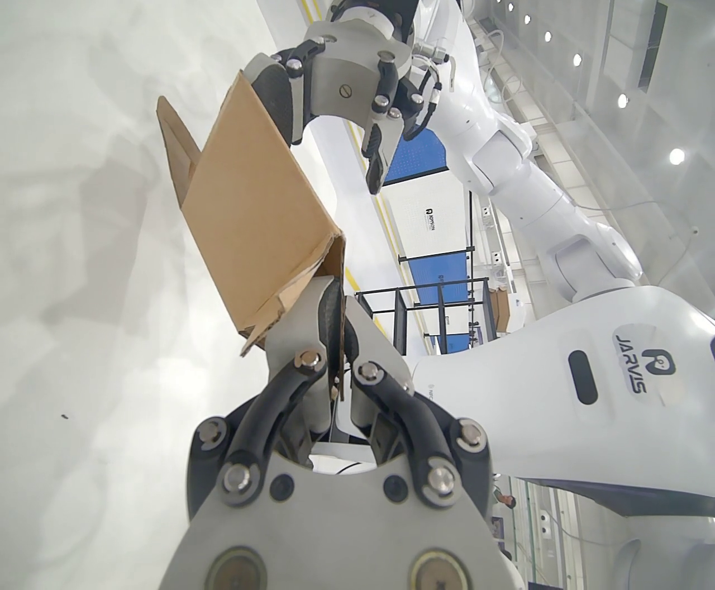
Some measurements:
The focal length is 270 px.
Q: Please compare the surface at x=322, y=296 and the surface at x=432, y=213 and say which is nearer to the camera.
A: The surface at x=322, y=296
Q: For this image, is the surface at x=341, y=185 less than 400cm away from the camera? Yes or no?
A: Yes
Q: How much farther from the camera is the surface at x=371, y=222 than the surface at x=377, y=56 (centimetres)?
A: 299.4cm
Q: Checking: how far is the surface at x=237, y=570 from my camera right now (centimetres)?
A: 4.5cm
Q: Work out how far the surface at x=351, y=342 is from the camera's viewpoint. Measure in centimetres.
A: 10.7cm
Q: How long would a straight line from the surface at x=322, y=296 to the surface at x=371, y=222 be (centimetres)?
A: 318.9cm
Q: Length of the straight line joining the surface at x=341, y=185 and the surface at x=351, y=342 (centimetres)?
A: 253.6cm
